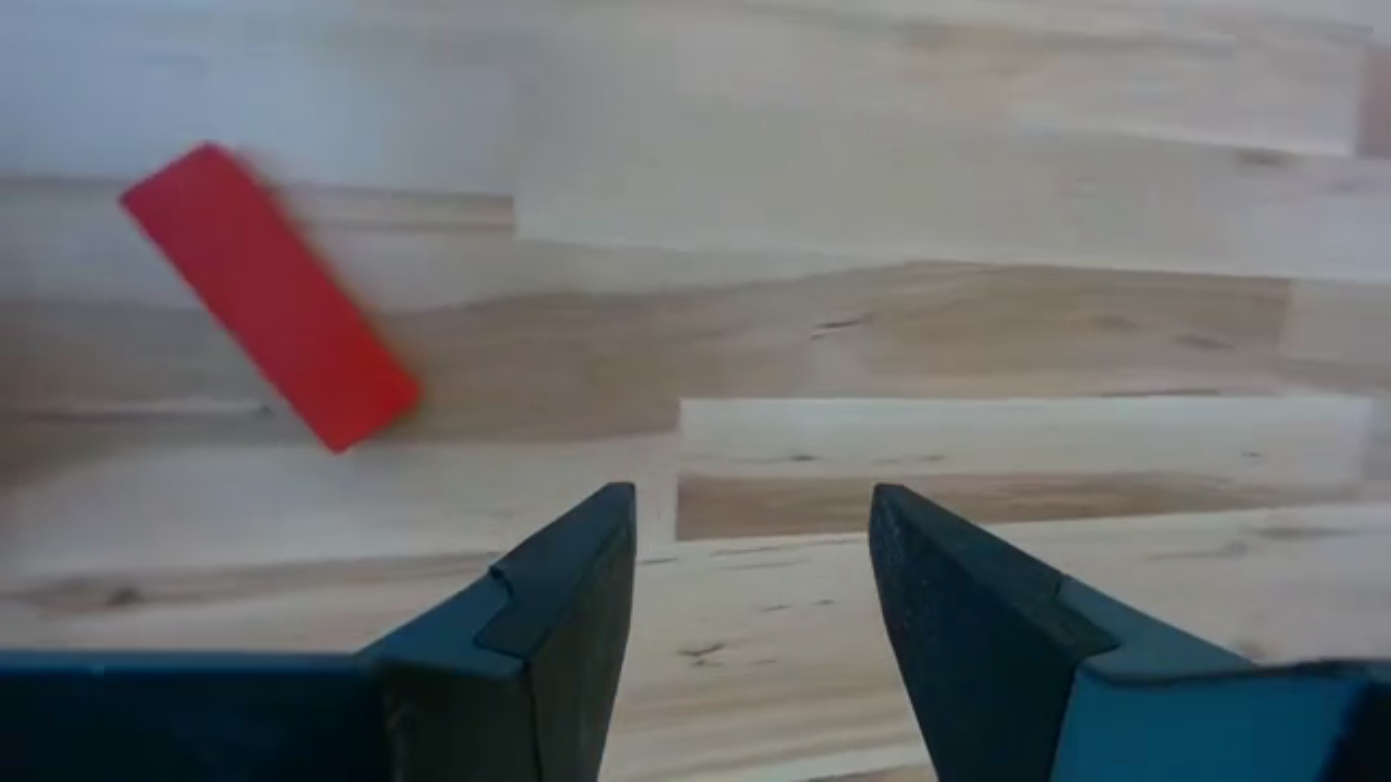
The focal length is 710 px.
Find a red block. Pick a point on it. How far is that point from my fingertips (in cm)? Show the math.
Where the fingertips would meet: pixel (765, 520), depth: about 11.0 cm
Red block: pixel (209, 216), depth: about 16.1 cm
Ahead = object depth - fingertip depth = 16.1 - 11.0 = 5.1 cm
Right of the fingertips: about -12.3 cm
Down from the fingertips: about -6.1 cm
Distance = sqrt(ahead^2 + right^2 + down^2) = sqrt(5.1^2 + (-12.3)^2 + (-6.1)^2) = 14.6 cm
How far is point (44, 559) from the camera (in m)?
0.18
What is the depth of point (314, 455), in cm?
18.8
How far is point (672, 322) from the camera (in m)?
0.20
